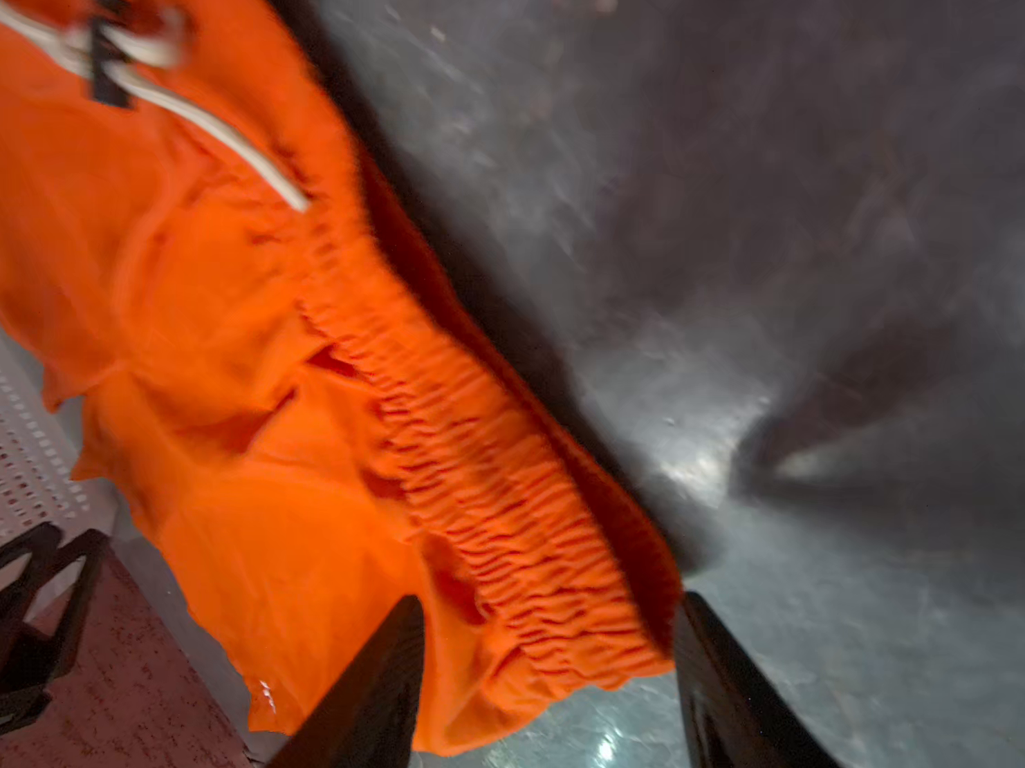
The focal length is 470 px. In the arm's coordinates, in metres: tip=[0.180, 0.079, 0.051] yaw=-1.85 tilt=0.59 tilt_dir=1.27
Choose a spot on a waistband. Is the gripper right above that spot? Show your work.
Waistband: at (498, 498)
Where the gripper would land: (601, 529)
Offset right in the picture: about -0.027 m
Offset up in the picture: about 0.001 m
Picture right, in the arm's axes = (cos(yaw), sin(yaw)) = (cos(-1.85), sin(-1.85)) = (-0.276, -0.961)
Picture up, in the arm's axes = (-sin(yaw), cos(yaw)) = (0.961, -0.276)
Move = offset right * picture right + offset up * picture up = -0.027 * (-0.276, -0.961) + 0.001 * (0.961, -0.276) = (0.008, 0.026) m
New position = tip + move = (0.180, 0.079) + (0.008, 0.026) = (0.188, 0.105) m
Length of the move = sqrt(0.008^2 + 0.026^2) = 0.027 m
Lined up (within 0.02 m)? 0.027 >= 0.02, so no
